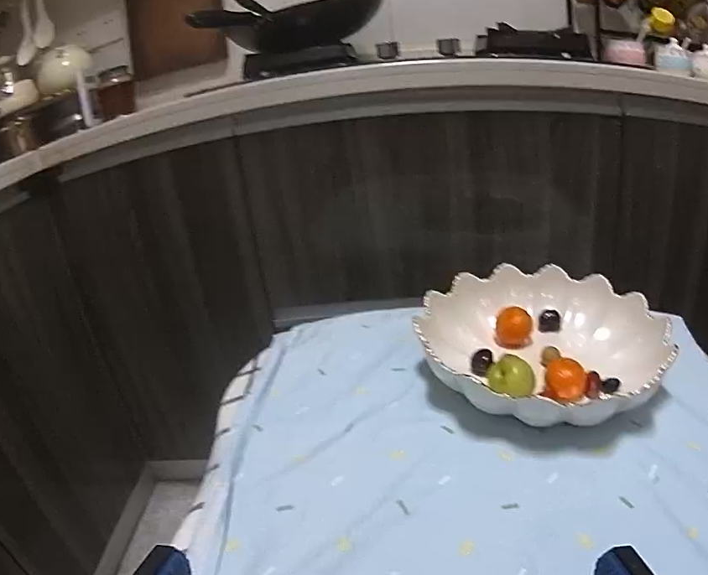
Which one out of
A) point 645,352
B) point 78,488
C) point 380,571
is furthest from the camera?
point 78,488

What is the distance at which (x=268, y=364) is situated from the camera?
621 millimetres

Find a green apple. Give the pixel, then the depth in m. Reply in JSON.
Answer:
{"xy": [512, 375], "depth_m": 0.474}

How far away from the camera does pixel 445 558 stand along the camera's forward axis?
33.9 cm

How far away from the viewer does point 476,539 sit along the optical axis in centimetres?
35.2

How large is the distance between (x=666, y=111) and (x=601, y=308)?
1.213 ft

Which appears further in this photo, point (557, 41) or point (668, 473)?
point (557, 41)

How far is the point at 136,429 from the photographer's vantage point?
1037 mm

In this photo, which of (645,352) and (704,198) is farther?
(704,198)

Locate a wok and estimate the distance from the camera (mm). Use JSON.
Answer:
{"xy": [307, 18], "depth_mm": 857}

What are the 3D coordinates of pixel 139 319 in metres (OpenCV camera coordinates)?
(-0.404, 0.045, 0.915)

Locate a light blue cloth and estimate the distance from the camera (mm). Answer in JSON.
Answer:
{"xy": [440, 549], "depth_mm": 348}

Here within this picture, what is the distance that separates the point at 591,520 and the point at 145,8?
143.8cm

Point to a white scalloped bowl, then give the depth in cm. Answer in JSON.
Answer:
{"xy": [617, 333], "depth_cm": 55.6}

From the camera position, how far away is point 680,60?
0.84m

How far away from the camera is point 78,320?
88.7 centimetres

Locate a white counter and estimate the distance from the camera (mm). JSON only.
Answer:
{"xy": [482, 90], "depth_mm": 704}

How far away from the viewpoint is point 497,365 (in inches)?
19.22

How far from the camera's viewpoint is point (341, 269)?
33.35 inches

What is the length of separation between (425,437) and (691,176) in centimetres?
63.2

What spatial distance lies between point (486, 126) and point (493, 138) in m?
0.02

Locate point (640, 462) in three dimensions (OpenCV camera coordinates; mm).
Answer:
(261, 148, 396)
